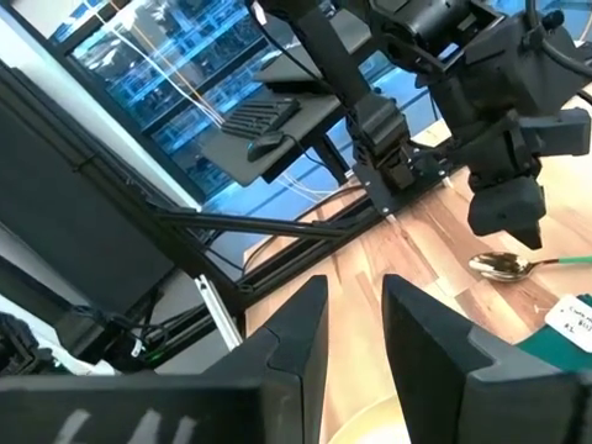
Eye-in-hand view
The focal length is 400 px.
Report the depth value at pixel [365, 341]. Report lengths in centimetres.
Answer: 51.7 centimetres
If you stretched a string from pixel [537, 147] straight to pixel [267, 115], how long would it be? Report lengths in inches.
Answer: 39.4 inches
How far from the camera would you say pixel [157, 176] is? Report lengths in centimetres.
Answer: 354.0 centimetres
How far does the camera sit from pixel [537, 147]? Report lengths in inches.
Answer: 13.9 inches
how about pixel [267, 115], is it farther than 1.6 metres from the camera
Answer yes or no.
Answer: no
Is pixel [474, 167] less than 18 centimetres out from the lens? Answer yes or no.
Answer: no
